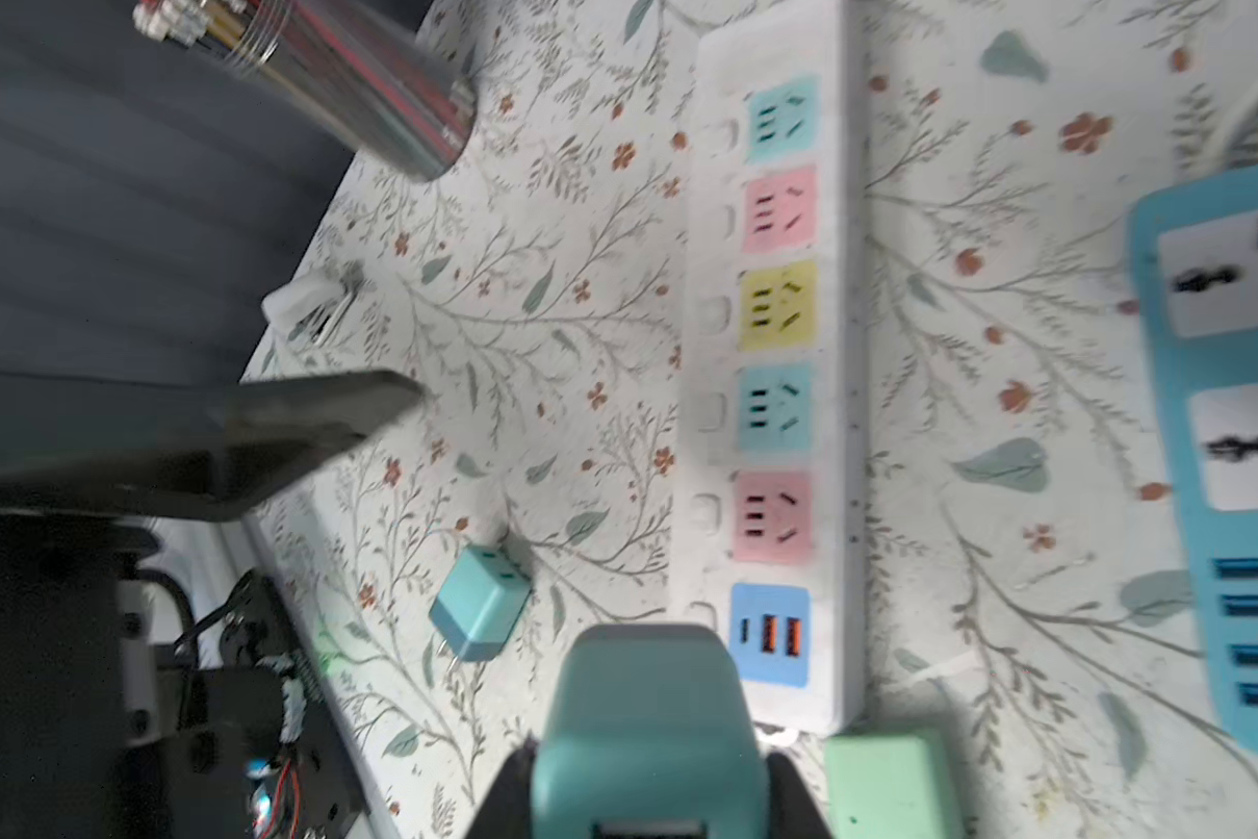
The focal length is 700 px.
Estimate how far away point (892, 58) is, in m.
0.328
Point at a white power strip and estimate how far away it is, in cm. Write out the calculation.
Position in the image: (769, 565)
Edges: (768, 8), (768, 722)
Span in pixels = 722 - 8 = 714 px
Actual span ≈ 29.8 cm
Depth = focal length * actual span / span in pixels = 700 * 29.8 / 714 = 29.2 cm
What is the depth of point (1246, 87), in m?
0.246
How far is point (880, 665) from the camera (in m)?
0.276
